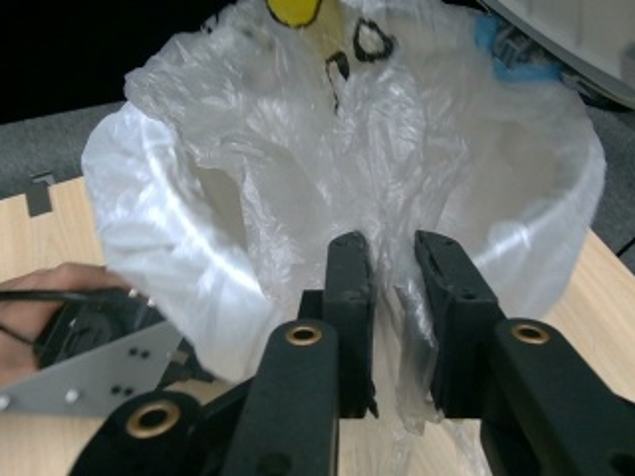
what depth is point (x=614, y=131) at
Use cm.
About 149.5 cm.
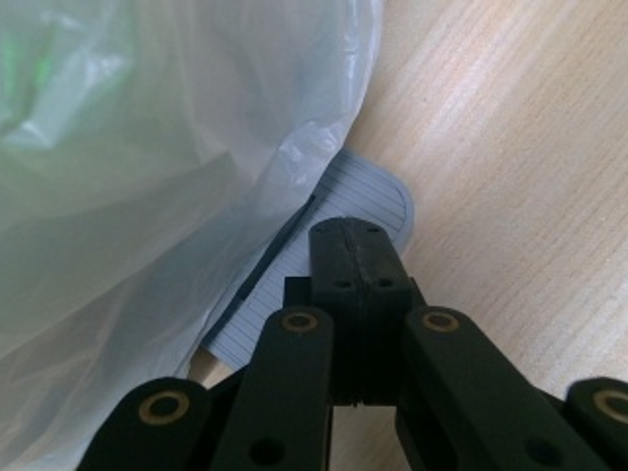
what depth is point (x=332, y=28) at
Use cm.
About 9.2 cm.
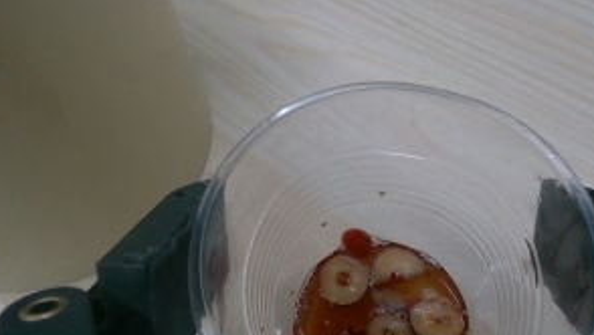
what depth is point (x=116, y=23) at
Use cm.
About 13.3 cm.
